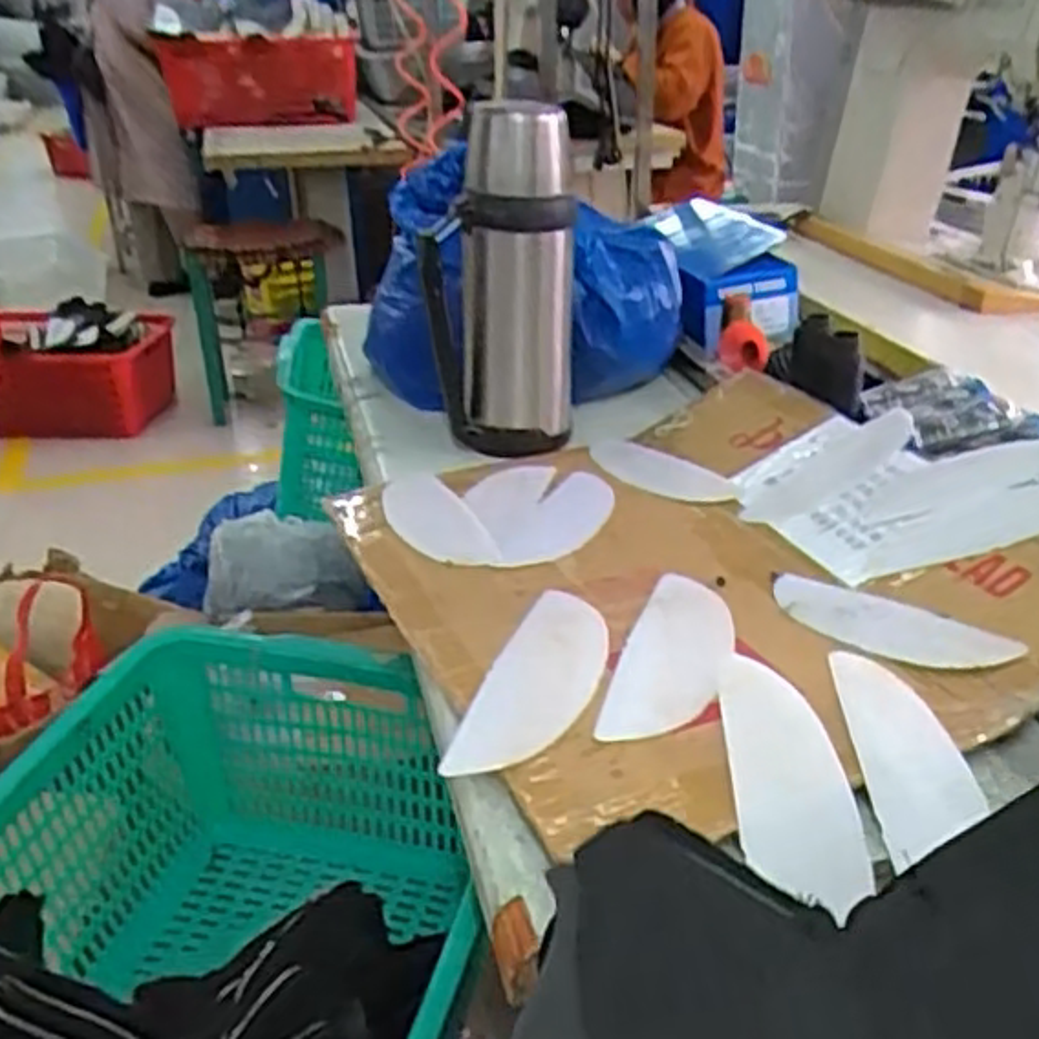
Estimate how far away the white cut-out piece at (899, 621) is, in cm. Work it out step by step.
Opposite edges: (771, 585), (1022, 657)
Real size ≈ 18.9 cm
Size in the image = √((1022 - 771)² + (657 - 585)²) = 261 px
Focal length ≈ 1040 px
Distance from the camera = focal length · real size / size in the image = 1040 · 18.9 / 261 = 75.3 cm
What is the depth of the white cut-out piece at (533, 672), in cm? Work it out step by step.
Opposite edges: (574, 595), (451, 778)
Real size ≈ 14.6 cm
Size in the image = √((574 - 451)² + (778 - 595)²) = 220 px
Distance from the camera = focal length · real size / size in the image = 1040 · 14.6 / 220 = 69.0 cm
